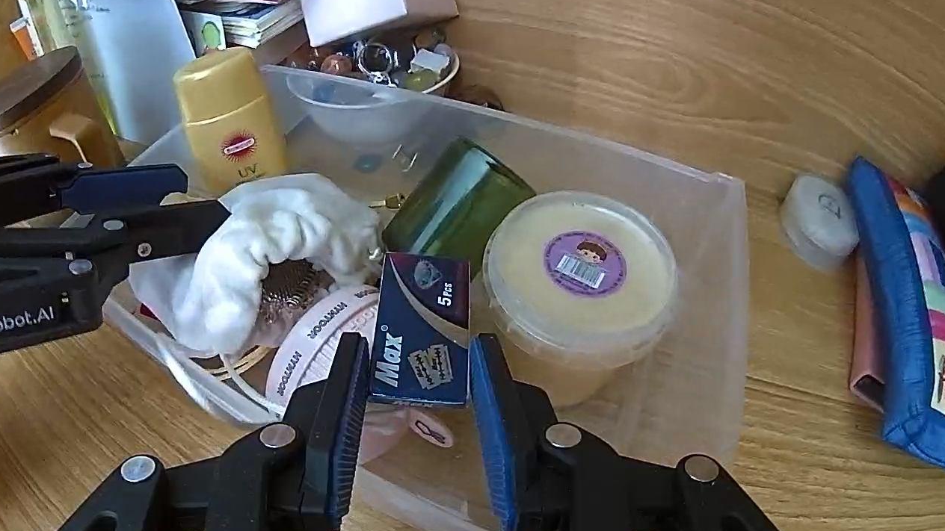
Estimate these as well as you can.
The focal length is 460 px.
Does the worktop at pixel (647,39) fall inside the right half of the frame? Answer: yes
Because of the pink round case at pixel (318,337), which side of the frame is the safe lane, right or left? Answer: right
